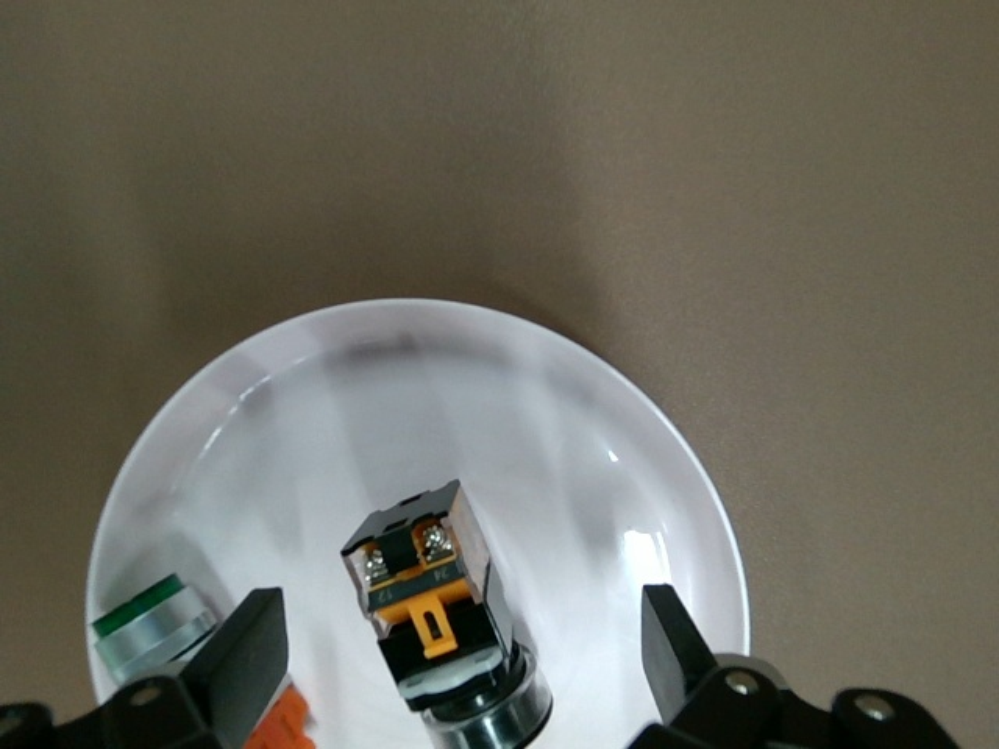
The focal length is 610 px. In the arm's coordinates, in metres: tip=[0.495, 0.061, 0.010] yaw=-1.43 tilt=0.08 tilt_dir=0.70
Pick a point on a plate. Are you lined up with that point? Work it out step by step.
Plate: at (348, 409)
Where the gripper would land: (463, 596)
Error right in the picture ≈ -0.033 m
Error up in the picture ≈ 0.050 m
Picture right, in the arm's axes = (cos(yaw), sin(yaw)) = (cos(-1.43), sin(-1.43)) = (0.140, -0.990)
Picture up, in the arm's axes = (-sin(yaw), cos(yaw)) = (0.990, 0.140)
Move = error right × picture right + error up × picture up = -0.033 × (0.140, -0.990) + 0.050 × (0.990, 0.140) = (0.045, 0.040) m
Goal = tip + move = (0.495, 0.061) + (0.045, 0.040) = (0.540, 0.101) m
Length of the move = √(0.045² + 0.040²) = 0.060 m
Lined up (within 0.02 m)? 0.060 ≥ 0.02, so no
